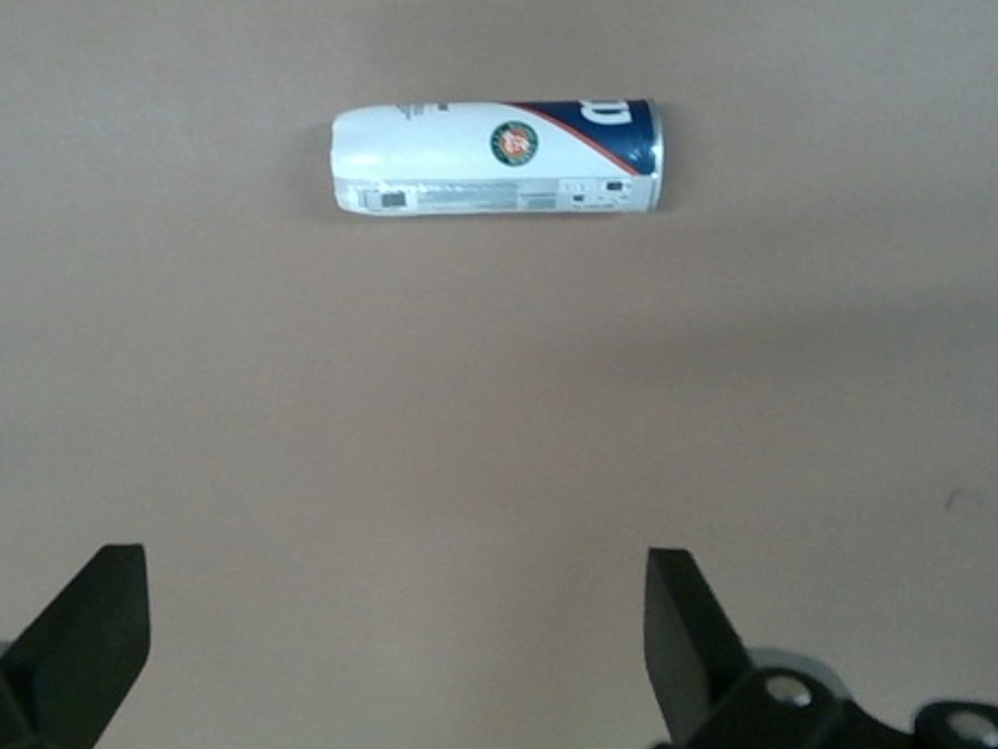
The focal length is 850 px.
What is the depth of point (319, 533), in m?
0.66
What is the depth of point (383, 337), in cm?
63.1
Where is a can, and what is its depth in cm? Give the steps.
Position in the image: (450, 158)
Endpoints: (332, 160), (662, 155)
Apparent size = √((662 - 332)² + (160 - 155)²) = 330 px
Actual size ≈ 20.9 cm
Distance = focal length · actual size / apparent size = 850 · 20.9 / 330 = 53.8 cm
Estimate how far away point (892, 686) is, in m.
0.66
